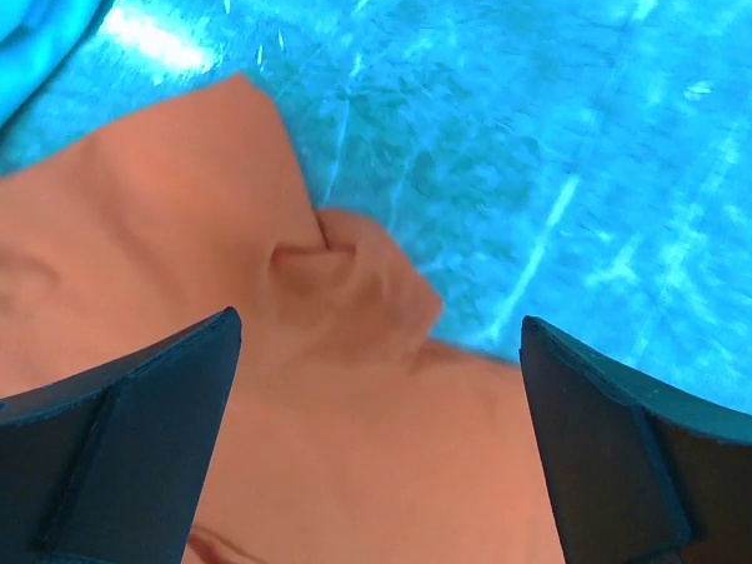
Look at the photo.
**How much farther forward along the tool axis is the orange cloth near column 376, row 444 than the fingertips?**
Estimated 0.7 inches.

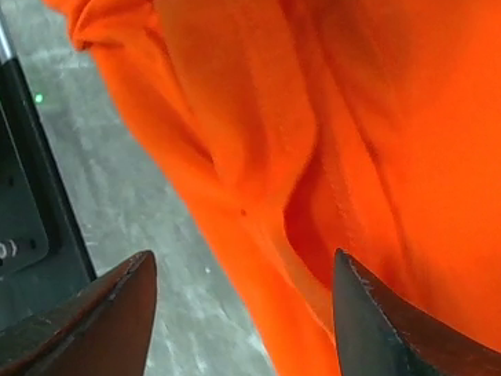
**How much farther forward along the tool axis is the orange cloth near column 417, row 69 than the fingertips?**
Estimated 2.6 inches.

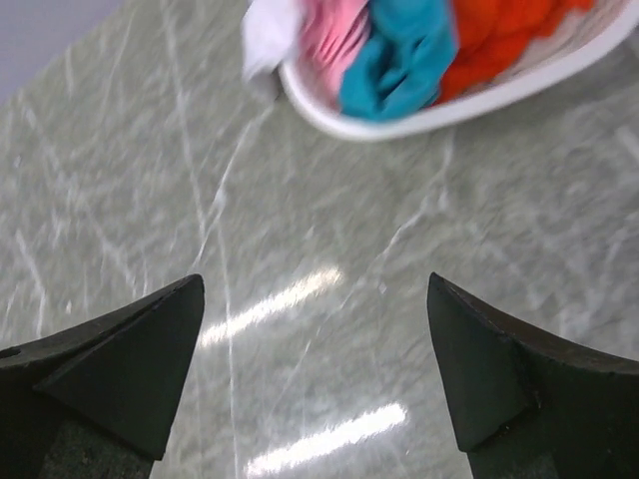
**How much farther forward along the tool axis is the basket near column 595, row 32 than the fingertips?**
Estimated 6.7 inches.

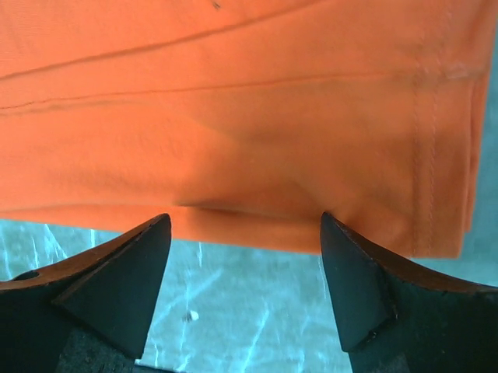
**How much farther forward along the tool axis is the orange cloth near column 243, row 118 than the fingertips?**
Estimated 1.1 inches.

